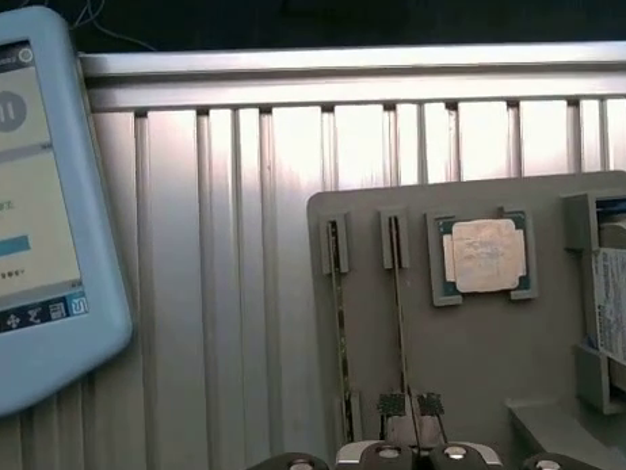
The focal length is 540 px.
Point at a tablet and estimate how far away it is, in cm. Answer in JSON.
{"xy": [14, 211], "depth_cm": 30.8}
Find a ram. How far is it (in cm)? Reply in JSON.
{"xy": [400, 323], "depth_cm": 33.0}
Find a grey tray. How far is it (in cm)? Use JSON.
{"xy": [542, 389], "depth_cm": 33.6}
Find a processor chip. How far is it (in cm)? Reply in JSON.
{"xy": [488, 258], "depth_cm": 32.3}
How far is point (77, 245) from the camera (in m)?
0.307
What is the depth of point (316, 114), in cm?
34.6
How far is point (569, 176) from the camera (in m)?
0.340
